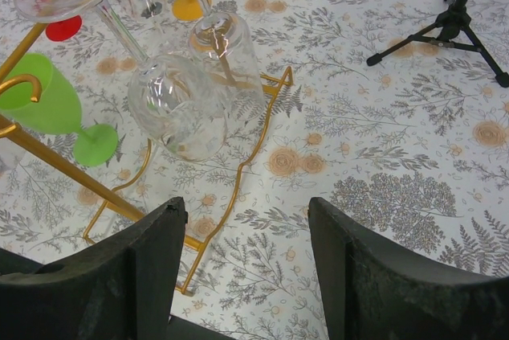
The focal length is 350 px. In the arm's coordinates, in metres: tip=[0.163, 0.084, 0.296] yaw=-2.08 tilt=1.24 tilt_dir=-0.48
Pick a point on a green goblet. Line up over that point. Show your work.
Green goblet: at (52, 115)
Where the gripper would land: (274, 265)
Gap right in the image ≈ -0.257 m
Gap up in the image ≈ 0.168 m
Image right, in the arm's axes = (cos(yaw), sin(yaw)) = (cos(-2.08), sin(-2.08)) = (-0.487, -0.873)
Image up, in the arm's axes = (-sin(yaw), cos(yaw)) = (0.873, -0.487)
Move = gap right · image right + gap up · image up = -0.257 · (-0.487, -0.873) + 0.168 · (0.873, -0.487) = (0.272, 0.143) m
Goal = tip + move = (0.163, 0.084) + (0.272, 0.143) = (0.435, 0.227) m
Length of the move = √(0.272² + 0.143²) = 0.307 m
Lined up before moving (within 0.02 m)? 0.307 ≥ 0.02, so no
